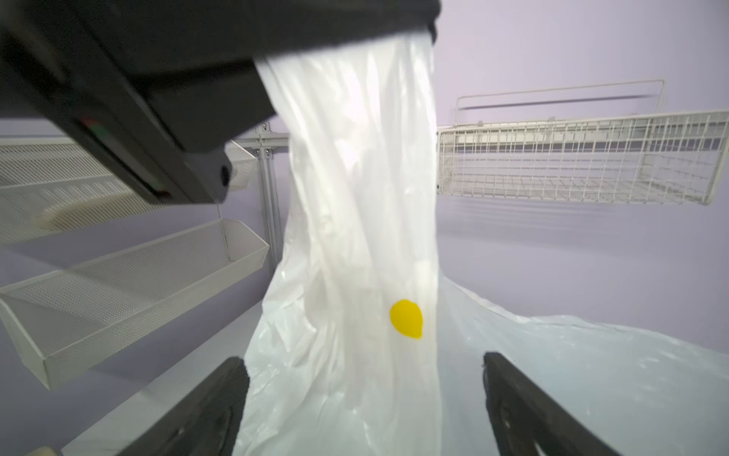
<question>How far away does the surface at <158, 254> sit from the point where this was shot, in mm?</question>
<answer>Approx. 473 millimetres.</answer>
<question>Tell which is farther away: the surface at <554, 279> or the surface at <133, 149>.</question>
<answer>The surface at <554, 279>.</answer>
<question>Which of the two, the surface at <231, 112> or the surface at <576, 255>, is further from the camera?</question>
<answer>The surface at <576, 255>.</answer>
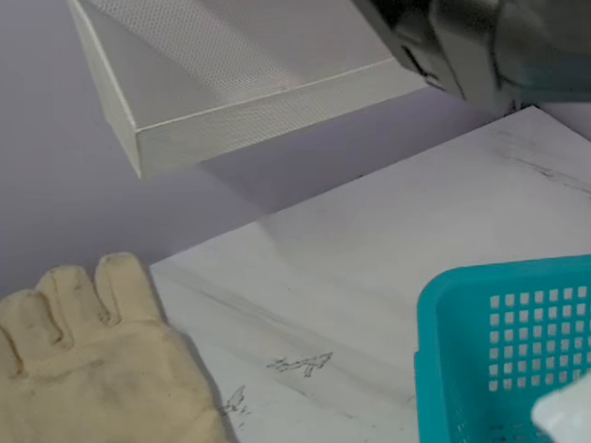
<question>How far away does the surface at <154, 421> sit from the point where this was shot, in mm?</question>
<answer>Approx. 499 millimetres.</answer>
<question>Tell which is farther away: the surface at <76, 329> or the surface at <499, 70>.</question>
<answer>The surface at <76, 329>.</answer>
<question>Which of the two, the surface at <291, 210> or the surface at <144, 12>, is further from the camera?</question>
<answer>The surface at <291, 210>.</answer>
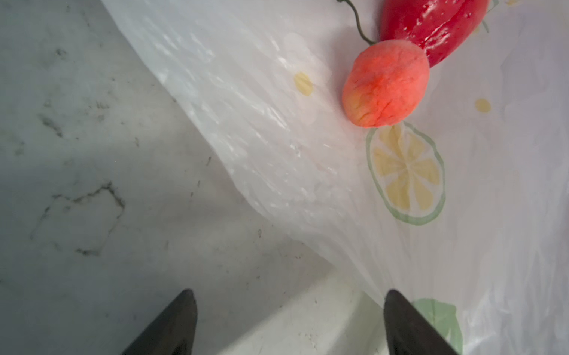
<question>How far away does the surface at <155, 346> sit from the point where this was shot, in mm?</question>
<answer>Approx. 72 millimetres.</answer>
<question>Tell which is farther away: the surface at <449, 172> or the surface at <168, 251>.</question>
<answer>The surface at <449, 172>.</answer>
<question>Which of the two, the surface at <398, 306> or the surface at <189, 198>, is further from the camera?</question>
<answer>The surface at <189, 198>.</answer>
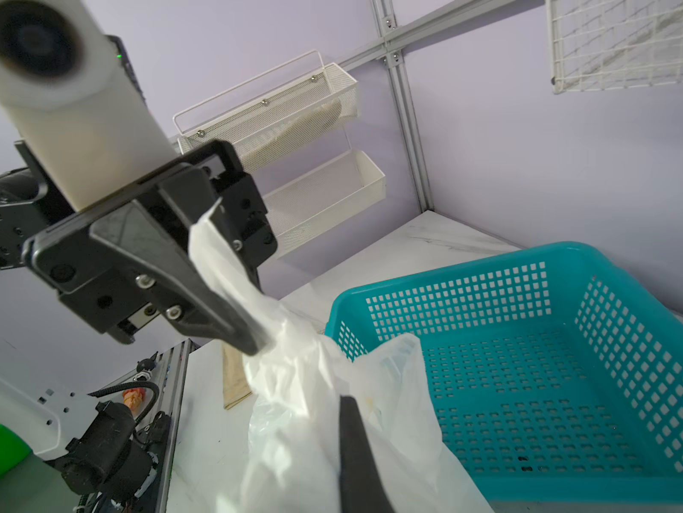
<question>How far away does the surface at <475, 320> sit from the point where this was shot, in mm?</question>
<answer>Approx. 440 millimetres.</answer>
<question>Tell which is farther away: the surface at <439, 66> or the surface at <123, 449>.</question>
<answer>The surface at <439, 66>.</answer>
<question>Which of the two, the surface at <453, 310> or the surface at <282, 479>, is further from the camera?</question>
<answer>The surface at <453, 310>.</answer>
